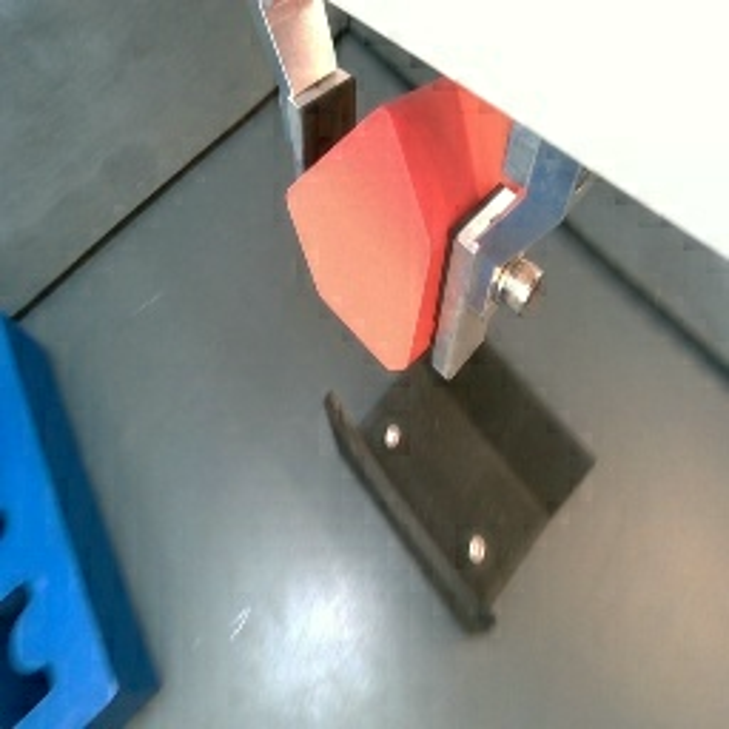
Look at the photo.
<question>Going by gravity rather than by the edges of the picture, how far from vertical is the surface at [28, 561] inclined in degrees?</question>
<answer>90</answer>
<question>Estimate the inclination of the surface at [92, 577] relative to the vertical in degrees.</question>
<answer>0</answer>
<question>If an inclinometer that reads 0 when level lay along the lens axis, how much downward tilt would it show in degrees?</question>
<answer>64</answer>
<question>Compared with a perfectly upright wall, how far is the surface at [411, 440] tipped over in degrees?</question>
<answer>89</answer>
